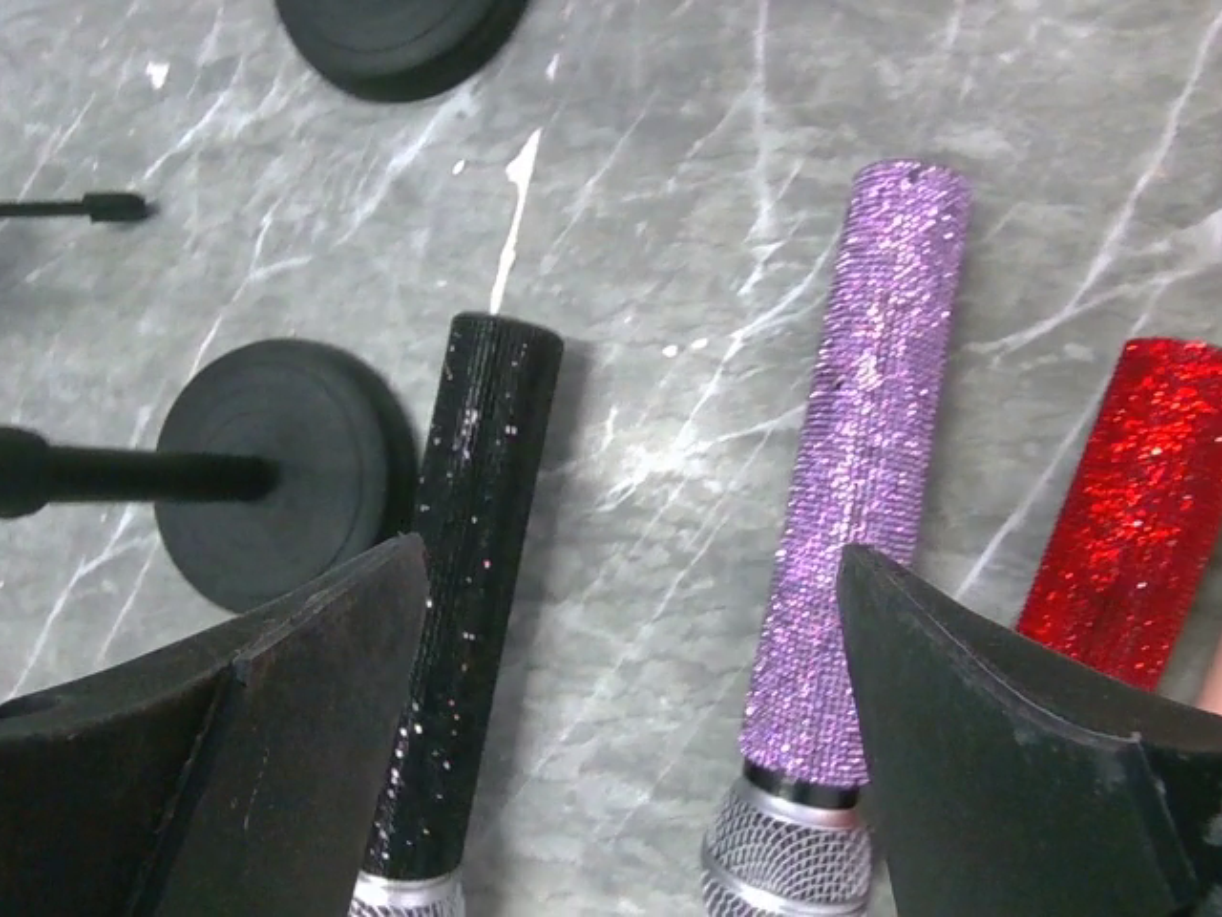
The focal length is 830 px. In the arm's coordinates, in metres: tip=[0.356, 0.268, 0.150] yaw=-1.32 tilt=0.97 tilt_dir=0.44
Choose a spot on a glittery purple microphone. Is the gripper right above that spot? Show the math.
Glittery purple microphone: at (789, 841)
Where the gripper would land: (753, 539)
Gap right in the image ≈ 0.017 m
Gap up in the image ≈ -0.083 m
Image right, in the arm's axes = (cos(yaw), sin(yaw)) = (cos(-1.32), sin(-1.32)) = (0.248, -0.969)
Image up, in the arm's axes = (-sin(yaw), cos(yaw)) = (0.969, 0.248)
Move = gap right × image right + gap up × image up = 0.017 × (0.248, -0.969) + (-0.083) × (0.969, 0.248) = (-0.076, -0.037) m
Target = tip + move = (0.356, 0.268) + (-0.076, -0.037) = (0.280, 0.231) m
Distance to move = √((-0.076)² + (-0.037)²) = 0.085 m
Lined up (within 0.02 m)? 0.085 ≥ 0.02, so no
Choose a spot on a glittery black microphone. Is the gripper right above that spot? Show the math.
Glittery black microphone: at (501, 362)
Where the gripper would land: (753, 539)
Gap right in the image ≈ -0.079 m
Gap up in the image ≈ 0.058 m
Image right, in the arm's axes = (cos(yaw), sin(yaw)) = (cos(-1.32), sin(-1.32)) = (0.248, -0.969)
Image up, in the arm's axes = (-sin(yaw), cos(yaw)) = (0.969, 0.248)
Move = gap right × image right + gap up × image up = -0.079 × (0.248, -0.969) + 0.058 × (0.969, 0.248) = (0.037, 0.091) m
Target = tip + move = (0.356, 0.268) + (0.037, 0.091) = (0.393, 0.359) m
Distance to move = √(0.037² + 0.091²) = 0.098 m
Lined up (within 0.02 m)? 0.098 ≥ 0.02, so no
